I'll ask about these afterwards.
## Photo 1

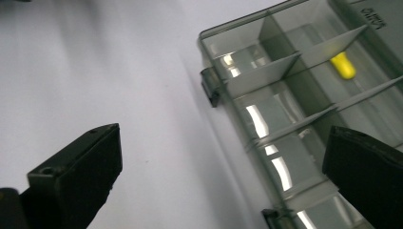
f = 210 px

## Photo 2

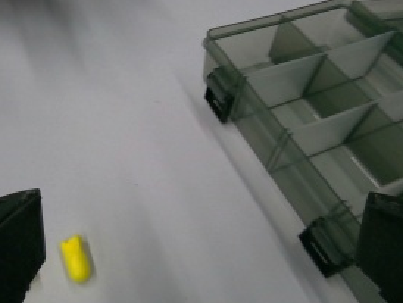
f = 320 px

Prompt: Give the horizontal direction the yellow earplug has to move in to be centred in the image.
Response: Right.

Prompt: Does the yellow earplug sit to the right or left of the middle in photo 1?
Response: Right.

